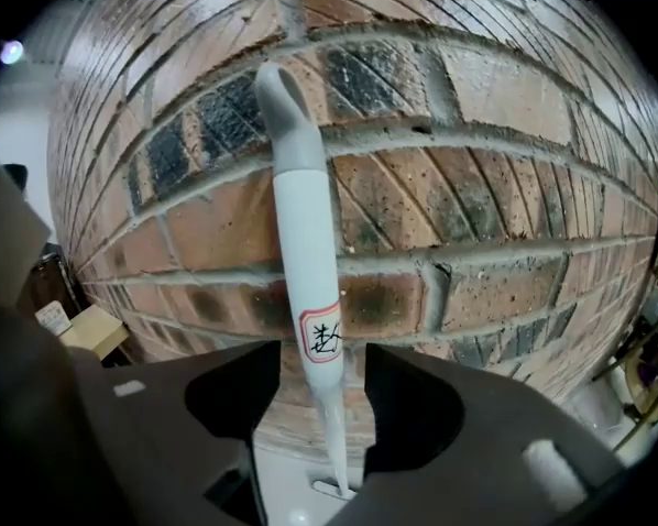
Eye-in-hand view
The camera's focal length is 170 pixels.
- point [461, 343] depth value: 9.9 cm.
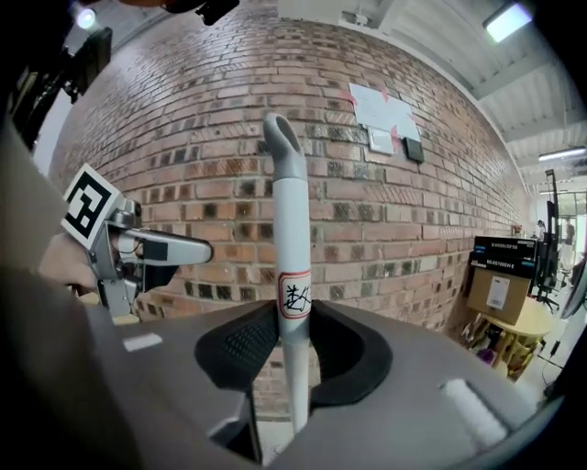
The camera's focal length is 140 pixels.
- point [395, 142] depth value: 36.6 cm.
